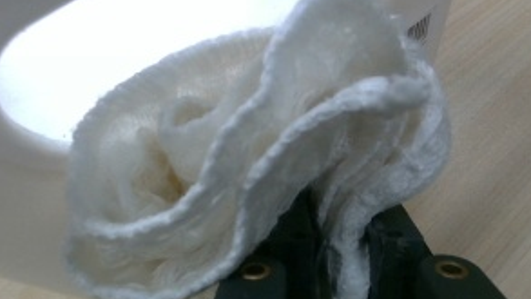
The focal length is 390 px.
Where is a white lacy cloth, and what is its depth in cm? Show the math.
Pixel: (290, 107)
Endpoints: (73, 147), (410, 197)
Size in the image = sqrt((410 - 73)**2 + (197 - 147)**2) = 341 px
Actual size ~ 7.8 cm
Distance from the camera = focal length * actual size / size in the image = 390 * 7.8 / 341 = 8.9 cm
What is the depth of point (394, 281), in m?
0.08
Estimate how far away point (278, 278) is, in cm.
6.8
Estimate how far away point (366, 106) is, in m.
0.08
